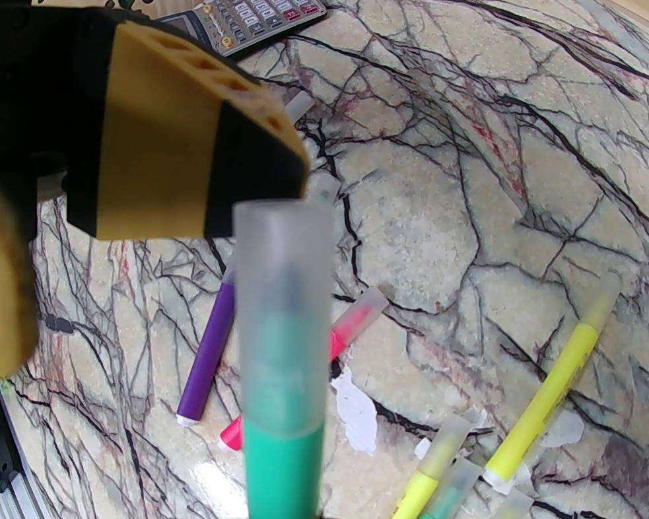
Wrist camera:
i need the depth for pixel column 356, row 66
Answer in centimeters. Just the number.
35.4
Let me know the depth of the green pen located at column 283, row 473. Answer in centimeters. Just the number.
6.7
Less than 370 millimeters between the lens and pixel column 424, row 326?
yes
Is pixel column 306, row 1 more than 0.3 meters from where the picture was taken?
yes
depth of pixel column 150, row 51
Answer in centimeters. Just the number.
8.3
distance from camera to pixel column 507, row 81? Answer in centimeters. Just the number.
30.1
